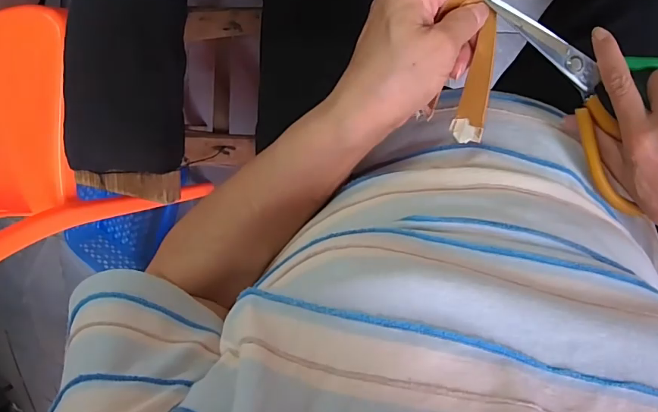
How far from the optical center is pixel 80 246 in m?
1.219

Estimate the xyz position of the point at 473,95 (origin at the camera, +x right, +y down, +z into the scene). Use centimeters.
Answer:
(8.7, -6.5, 26.6)

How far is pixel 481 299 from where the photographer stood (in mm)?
189

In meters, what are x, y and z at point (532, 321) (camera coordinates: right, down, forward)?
(0.086, 0.053, 0.184)

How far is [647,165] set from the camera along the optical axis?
0.222 metres

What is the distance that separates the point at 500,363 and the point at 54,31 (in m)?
0.775

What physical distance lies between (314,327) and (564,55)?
21.7cm

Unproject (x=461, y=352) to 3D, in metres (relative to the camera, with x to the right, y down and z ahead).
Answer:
(0.053, 0.061, 0.180)

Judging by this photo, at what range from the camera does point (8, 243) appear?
596 mm

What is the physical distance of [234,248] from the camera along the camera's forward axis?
0.283 meters

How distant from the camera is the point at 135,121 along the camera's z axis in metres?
0.605

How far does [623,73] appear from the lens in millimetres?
231

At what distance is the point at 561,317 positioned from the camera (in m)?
0.184

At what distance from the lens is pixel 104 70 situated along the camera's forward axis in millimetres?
593
